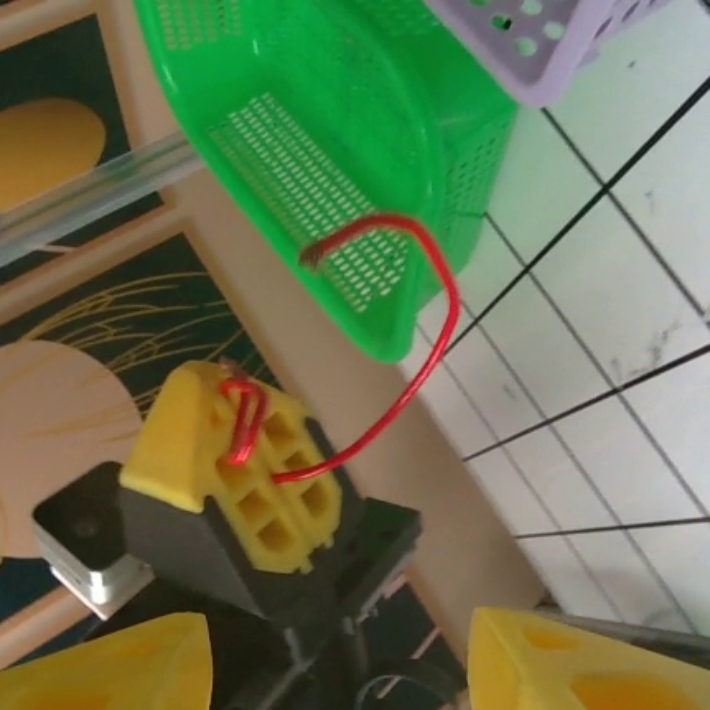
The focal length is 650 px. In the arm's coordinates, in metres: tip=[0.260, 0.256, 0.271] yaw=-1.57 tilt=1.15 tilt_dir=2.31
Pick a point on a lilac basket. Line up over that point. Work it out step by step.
Lilac basket: pixel (531, 42)
Where the gripper would land: right of the picture
Offset right in the picture ≈ -0.152 m
Offset up in the picture ≈ -0.069 m
Picture right, in the arm's axes = (cos(yaw), sin(yaw)) = (cos(-1.57), sin(-1.57)) = (0.001, -1.000)
Picture up, in the arm's axes = (-sin(yaw), cos(yaw)) = (1.000, 0.001)
Move = offset right × picture right + offset up × picture up = -0.152 × (0.001, -1.000) + (-0.069) × (1.000, 0.001) = (-0.069, 0.152) m
Target = tip + move = (0.260, 0.256) + (-0.069, 0.152) = (0.191, 0.408) m
Distance to move = √((-0.069)² + 0.152²) = 0.167 m
Lined up before the move (within 0.02 m)? 0.167 ≥ 0.02, so no
